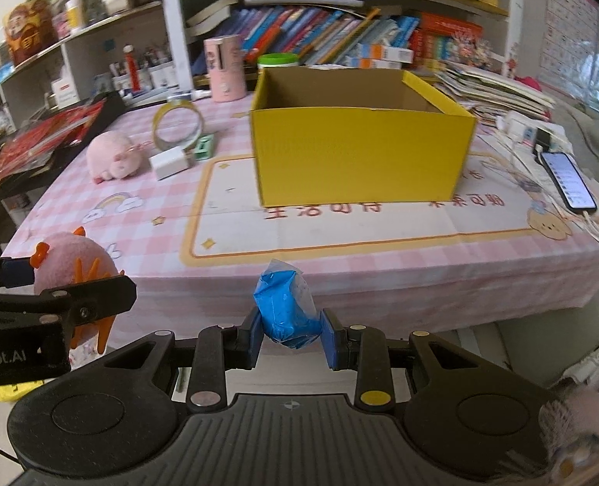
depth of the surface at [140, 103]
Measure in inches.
28.2 inches
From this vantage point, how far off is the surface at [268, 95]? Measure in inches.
16.4 inches
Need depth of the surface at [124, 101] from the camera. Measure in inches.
26.8 inches
